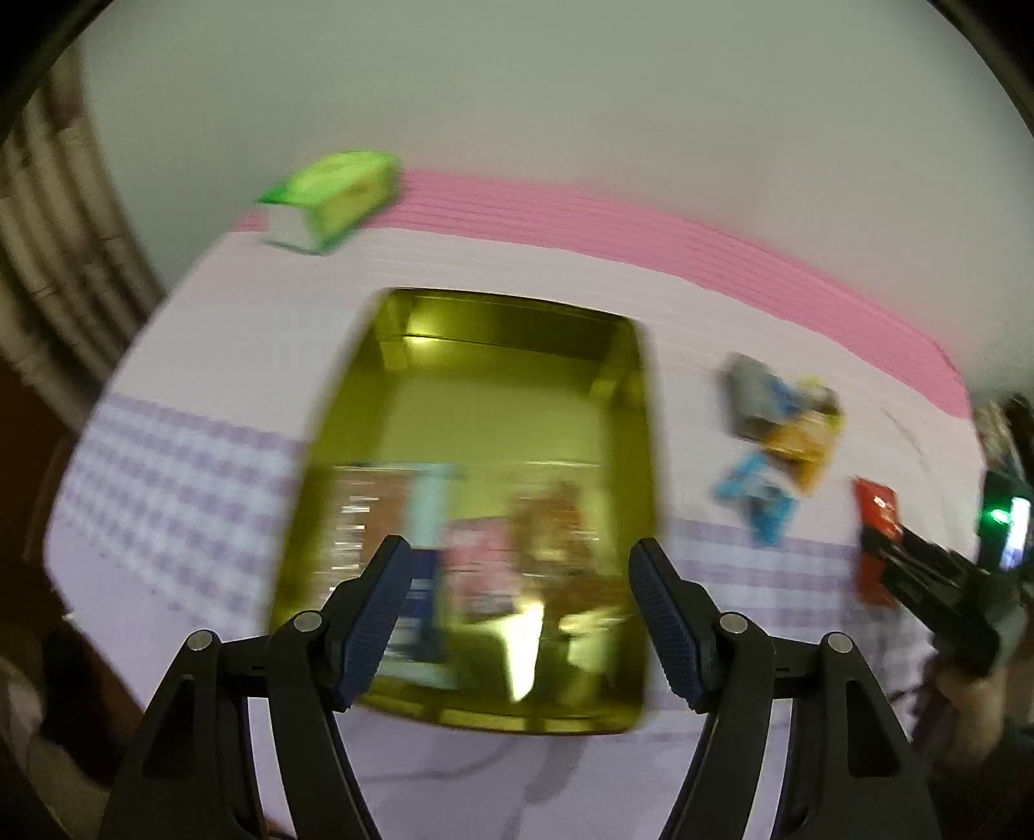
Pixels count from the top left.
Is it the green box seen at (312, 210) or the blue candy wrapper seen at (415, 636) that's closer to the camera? The blue candy wrapper
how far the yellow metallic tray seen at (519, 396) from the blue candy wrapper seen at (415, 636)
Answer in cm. 16.3 cm
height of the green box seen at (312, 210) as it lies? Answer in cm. 6.2 cm
